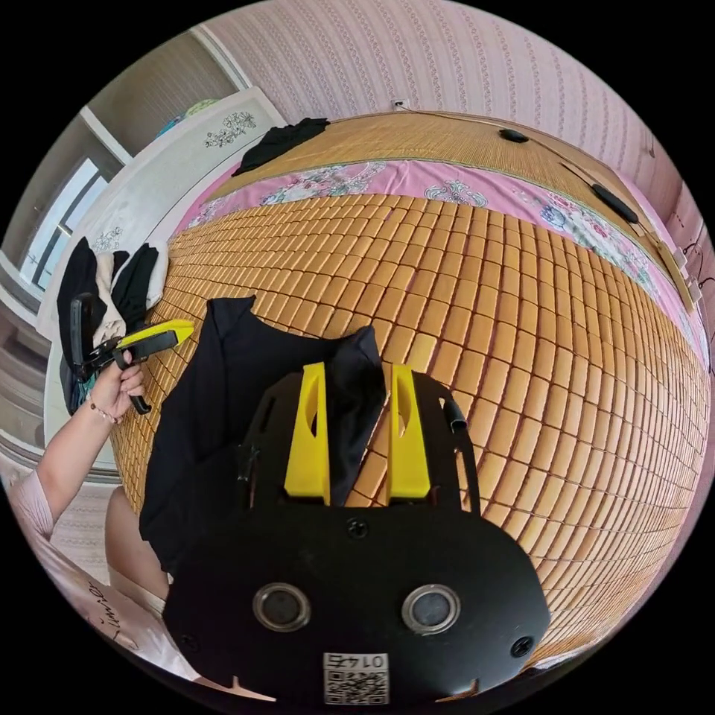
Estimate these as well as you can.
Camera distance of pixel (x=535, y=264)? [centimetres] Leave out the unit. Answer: 17.2
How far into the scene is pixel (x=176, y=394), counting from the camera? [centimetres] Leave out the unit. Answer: 24.3
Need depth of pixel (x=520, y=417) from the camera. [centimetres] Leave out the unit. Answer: 14.0
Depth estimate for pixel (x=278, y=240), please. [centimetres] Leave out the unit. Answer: 30.0
